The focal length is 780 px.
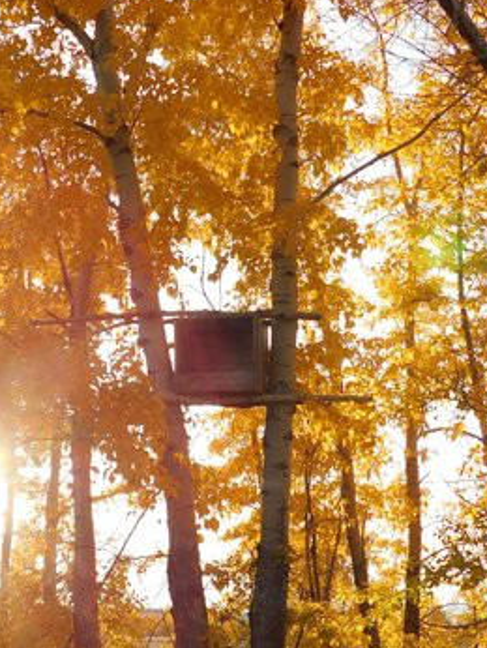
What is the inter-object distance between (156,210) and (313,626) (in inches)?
161

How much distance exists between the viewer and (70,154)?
21.7 feet

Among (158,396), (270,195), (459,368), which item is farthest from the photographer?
(459,368)

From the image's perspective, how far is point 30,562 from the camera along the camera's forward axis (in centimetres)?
1711

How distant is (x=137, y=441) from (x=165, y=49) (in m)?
3.34

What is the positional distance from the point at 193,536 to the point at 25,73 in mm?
3881

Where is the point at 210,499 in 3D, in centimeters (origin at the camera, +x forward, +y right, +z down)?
(720, -31, 166)

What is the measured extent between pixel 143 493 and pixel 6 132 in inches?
131

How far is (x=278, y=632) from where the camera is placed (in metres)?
6.20

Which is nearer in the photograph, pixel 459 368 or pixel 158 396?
pixel 158 396

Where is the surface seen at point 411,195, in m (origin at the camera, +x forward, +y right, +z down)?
(8.57, 1.80, -1.37)

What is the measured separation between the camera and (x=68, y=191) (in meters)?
6.66

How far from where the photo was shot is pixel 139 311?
6.39 meters

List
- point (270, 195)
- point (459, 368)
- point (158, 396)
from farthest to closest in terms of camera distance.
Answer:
point (459, 368) > point (270, 195) > point (158, 396)

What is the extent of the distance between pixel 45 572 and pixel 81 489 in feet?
6.18

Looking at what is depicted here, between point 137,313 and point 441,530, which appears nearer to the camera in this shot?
point 137,313

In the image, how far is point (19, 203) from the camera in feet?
22.8

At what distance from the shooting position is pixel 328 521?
1261cm

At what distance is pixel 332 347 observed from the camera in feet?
25.5

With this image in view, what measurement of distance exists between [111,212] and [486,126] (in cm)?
319

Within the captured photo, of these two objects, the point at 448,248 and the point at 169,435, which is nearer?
the point at 169,435

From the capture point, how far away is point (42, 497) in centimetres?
1616

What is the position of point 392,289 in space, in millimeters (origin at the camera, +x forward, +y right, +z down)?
(11172, 2106, -467)
